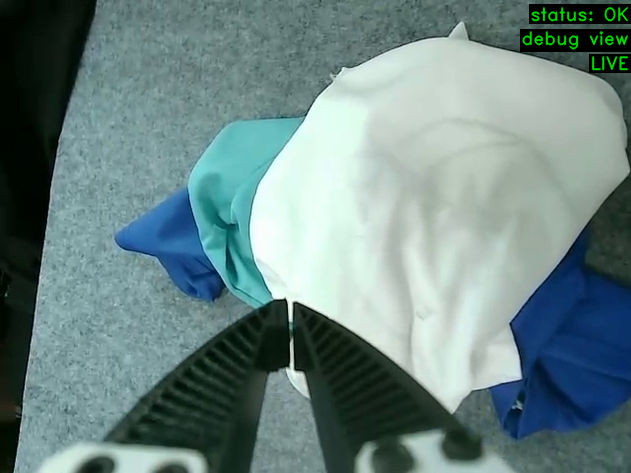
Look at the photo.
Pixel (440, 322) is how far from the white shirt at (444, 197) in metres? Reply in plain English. Approximately 0.066 m.
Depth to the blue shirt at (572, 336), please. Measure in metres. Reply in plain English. Somewhere near 0.250 m.
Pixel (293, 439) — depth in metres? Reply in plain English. It's about 0.317 m away.
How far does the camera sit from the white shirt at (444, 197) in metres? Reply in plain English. Around 0.235 m.
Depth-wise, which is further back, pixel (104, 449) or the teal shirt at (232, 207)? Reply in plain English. Farther: the teal shirt at (232, 207)
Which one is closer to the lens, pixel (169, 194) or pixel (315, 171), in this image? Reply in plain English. Pixel (315, 171) is in front.
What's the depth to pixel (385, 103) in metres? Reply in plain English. Roughly 0.237 m from the viewpoint.
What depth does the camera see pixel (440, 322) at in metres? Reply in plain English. About 0.235 m.
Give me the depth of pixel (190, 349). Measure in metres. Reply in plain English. Maybe 0.350 m.
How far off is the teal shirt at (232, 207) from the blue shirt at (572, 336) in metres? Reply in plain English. approx 0.212 m
